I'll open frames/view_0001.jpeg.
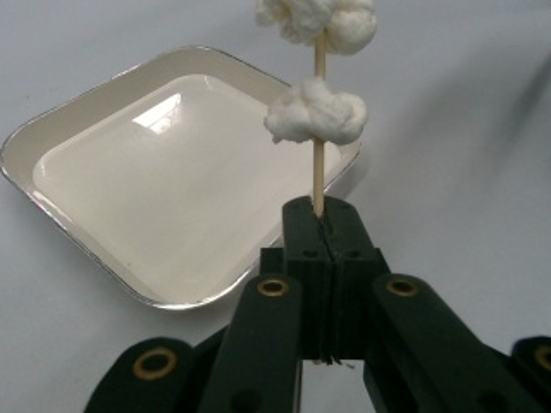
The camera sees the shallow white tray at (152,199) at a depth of 20 centimetres.
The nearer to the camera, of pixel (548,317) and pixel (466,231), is pixel (548,317).
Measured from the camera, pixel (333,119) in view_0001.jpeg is 9 centimetres away.
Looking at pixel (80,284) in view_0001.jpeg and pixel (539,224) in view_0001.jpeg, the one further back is pixel (539,224) in view_0001.jpeg.
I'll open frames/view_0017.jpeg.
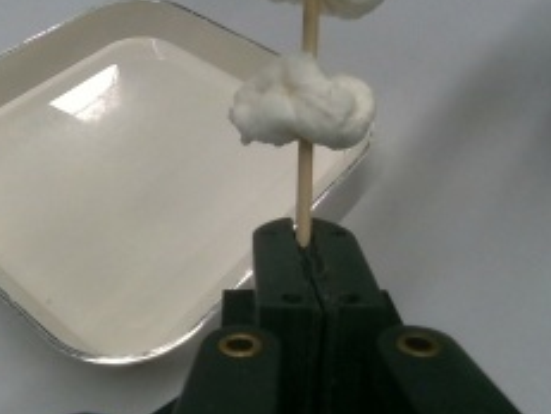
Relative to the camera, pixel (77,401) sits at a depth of 15 centimetres.
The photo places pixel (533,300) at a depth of 18 centimetres.
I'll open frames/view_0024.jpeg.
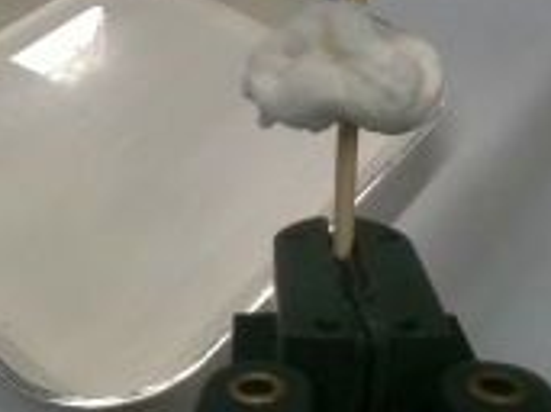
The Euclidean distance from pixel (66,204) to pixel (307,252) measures 11 centimetres.
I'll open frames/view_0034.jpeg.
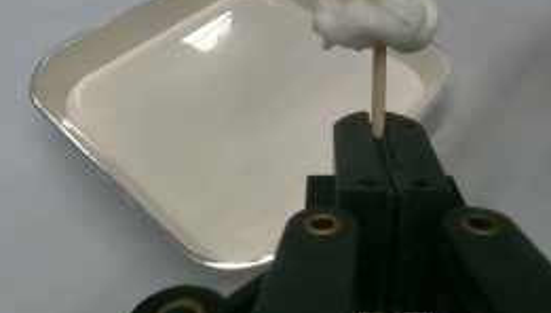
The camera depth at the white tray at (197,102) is 22 centimetres.
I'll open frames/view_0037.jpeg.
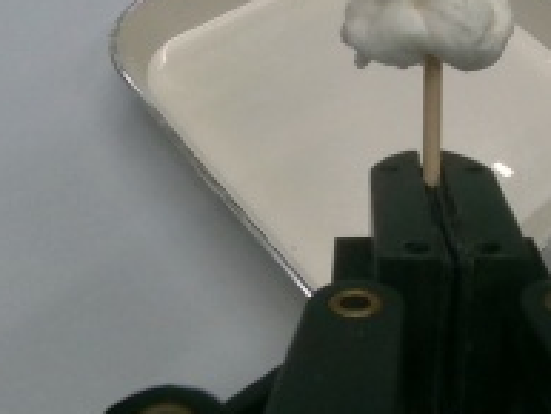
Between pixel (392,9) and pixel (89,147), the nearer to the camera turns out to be pixel (392,9).
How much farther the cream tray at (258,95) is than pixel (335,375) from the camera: 15 centimetres.
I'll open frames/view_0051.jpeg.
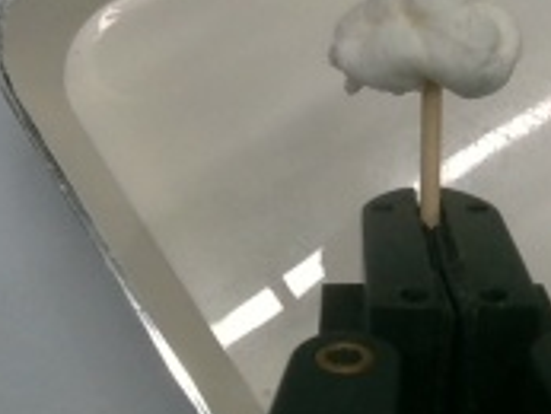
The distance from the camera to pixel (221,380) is 13 centimetres.
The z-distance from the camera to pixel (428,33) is 9 centimetres.
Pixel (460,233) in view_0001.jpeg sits 19 centimetres from the camera.
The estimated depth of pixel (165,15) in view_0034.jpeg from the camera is 25 centimetres.
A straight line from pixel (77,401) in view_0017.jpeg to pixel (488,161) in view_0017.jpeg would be 19 centimetres long.
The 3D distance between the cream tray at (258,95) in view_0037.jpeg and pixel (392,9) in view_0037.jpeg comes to 12 centimetres.
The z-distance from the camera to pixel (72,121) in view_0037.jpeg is 21 centimetres.
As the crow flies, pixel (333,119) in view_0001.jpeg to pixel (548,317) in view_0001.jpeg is 15 centimetres.
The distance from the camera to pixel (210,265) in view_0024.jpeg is 18 centimetres.
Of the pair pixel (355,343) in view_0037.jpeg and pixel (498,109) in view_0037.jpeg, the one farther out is pixel (498,109) in view_0037.jpeg.
